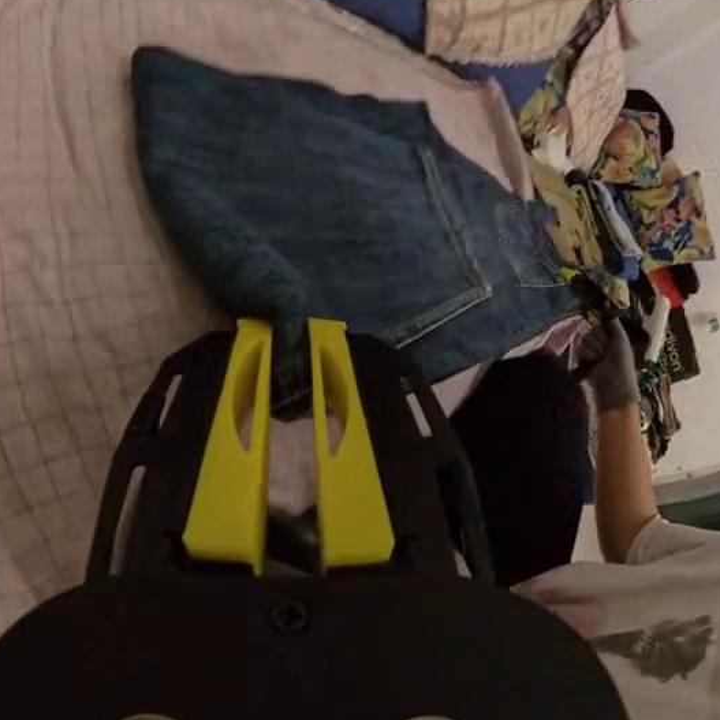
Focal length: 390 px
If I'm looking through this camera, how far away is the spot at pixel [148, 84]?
357 mm
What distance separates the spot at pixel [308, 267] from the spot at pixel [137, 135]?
277 mm
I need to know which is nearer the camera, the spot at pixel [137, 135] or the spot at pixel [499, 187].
The spot at pixel [137, 135]
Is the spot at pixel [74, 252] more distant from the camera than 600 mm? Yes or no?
No
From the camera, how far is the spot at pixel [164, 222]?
359 mm
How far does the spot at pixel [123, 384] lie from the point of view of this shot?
299 mm
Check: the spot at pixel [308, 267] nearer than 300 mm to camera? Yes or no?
No
